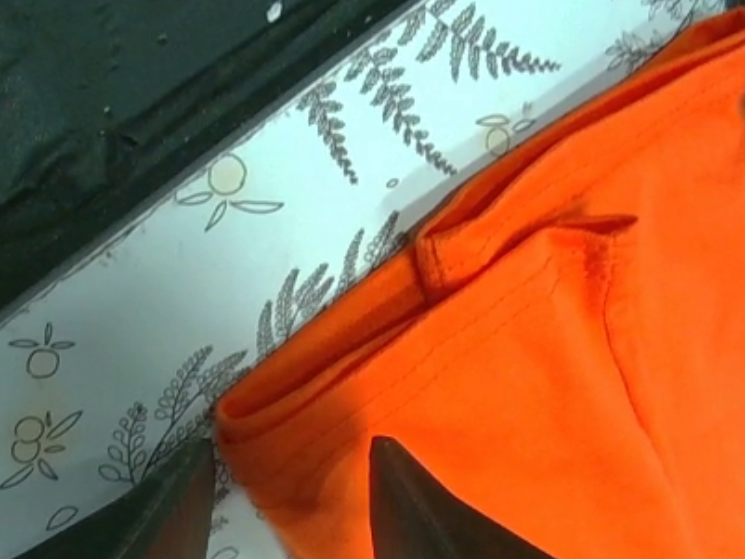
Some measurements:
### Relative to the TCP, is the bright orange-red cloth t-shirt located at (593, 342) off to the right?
Yes.

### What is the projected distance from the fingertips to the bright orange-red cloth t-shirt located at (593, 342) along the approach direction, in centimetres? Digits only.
4.1

